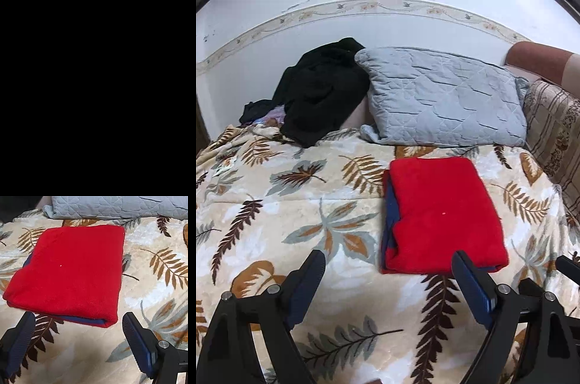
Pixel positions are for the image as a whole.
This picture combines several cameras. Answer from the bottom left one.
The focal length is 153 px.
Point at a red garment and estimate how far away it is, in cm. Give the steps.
Pixel: (71, 271)
Edge pixels: (21, 268), (121, 277)
Apparent size = √((121 - 21)² + (277 - 268)²) = 100 px
Real size ≈ 18.3 cm
Depth = focal length × real size / apparent size = 153 × 18.3 / 100 = 28.0 cm
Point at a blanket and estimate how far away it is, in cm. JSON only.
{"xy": [173, 295], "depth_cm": 25.6}
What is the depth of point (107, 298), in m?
0.23
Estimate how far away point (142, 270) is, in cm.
32.1
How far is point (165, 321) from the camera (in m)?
0.22
